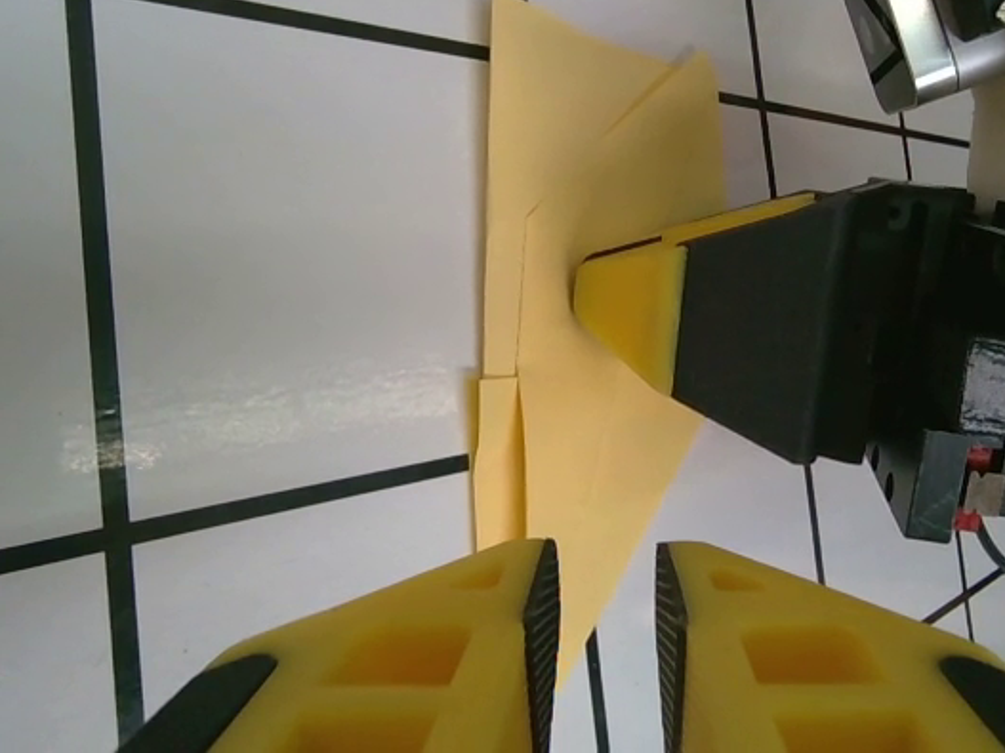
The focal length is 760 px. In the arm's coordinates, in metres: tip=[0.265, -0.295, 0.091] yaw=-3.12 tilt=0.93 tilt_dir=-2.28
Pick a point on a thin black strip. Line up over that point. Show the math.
Thin black strip: pixel (590, 647)
Spot straight below the gripper: (340, 518)
Error right in the picture ≈ 0.066 m
Error up in the picture ≈ -0.036 m
Picture right, in the arm's axes = (cos(yaw), sin(yaw)) = (cos(-3.12), sin(-3.12)) = (-1.000, -0.022)
Picture up, in the arm's axes = (-sin(yaw), cos(yaw)) = (0.022, -1.000)
Move = error right * picture right + error up * picture up = 0.066 * (-1.000, -0.022) + (-0.036) * (0.022, -1.000) = (-0.067, 0.035) m
New position = tip + move = (0.265, -0.295) + (-0.067, 0.035) = (0.198, -0.260) m
Distance to move = sqrt((-0.067)^2 + 0.035^2) = 0.076 m
Already lined up (within 0.02 m)? 0.076 >= 0.02, so no
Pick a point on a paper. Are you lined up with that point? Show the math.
Paper: pixel (607, 142)
Spot straight below the gripper: (340, 518)
Error right in the picture ≈ 0.070 m
Error up in the picture ≈ 0.099 m
Picture right, in the arm's axes = (cos(yaw), sin(yaw)) = (cos(-3.12), sin(-3.12)) = (-1.000, -0.022)
Picture up, in the arm's axes = (-sin(yaw), cos(yaw)) = (0.022, -1.000)
Move = error right * picture right + error up * picture up = 0.070 * (-1.000, -0.022) + 0.099 * (0.022, -1.000) = (-0.068, -0.101) m
New position = tip + move = (0.265, -0.295) + (-0.068, -0.101) = (0.197, -0.396) m
Distance to move = sqrt((-0.068)^2 + (-0.101)^2) = 0.122 m
Lined up (within 0.02 m)? 0.122 >= 0.02, so no
